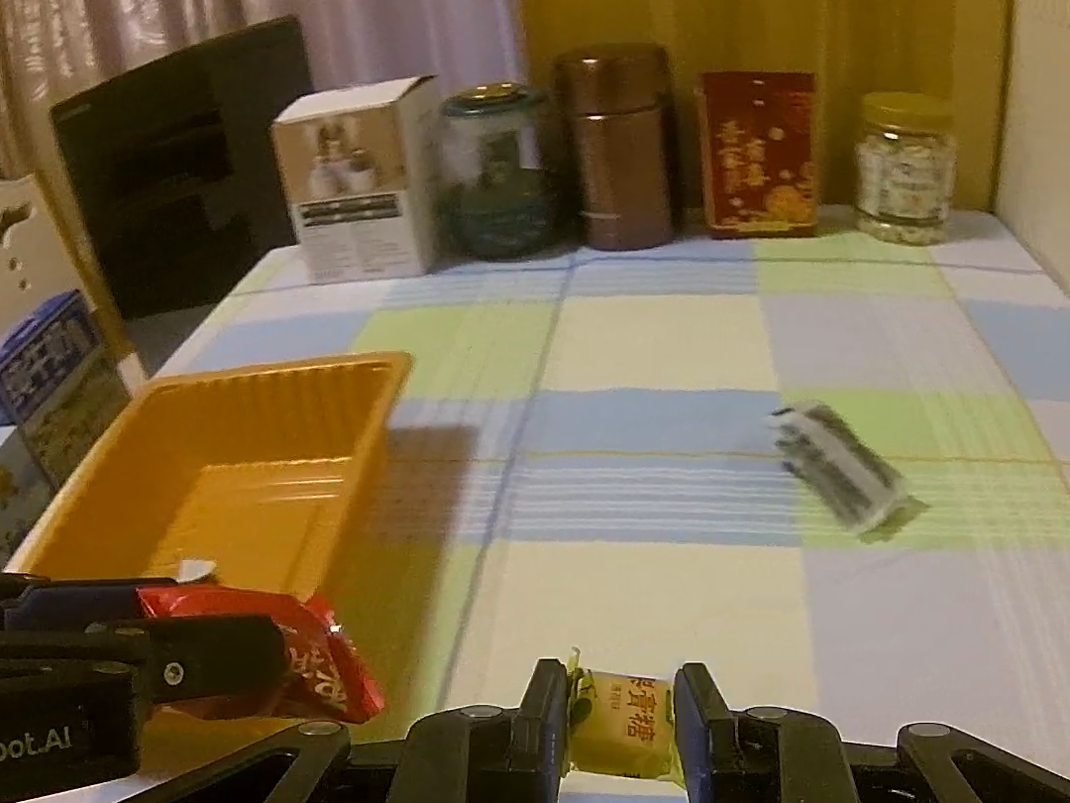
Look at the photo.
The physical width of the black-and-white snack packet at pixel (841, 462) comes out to 1.6 inches.
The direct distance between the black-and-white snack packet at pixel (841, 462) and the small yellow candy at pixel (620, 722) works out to 11.4 inches.
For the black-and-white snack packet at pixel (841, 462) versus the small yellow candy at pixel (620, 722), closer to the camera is the small yellow candy.
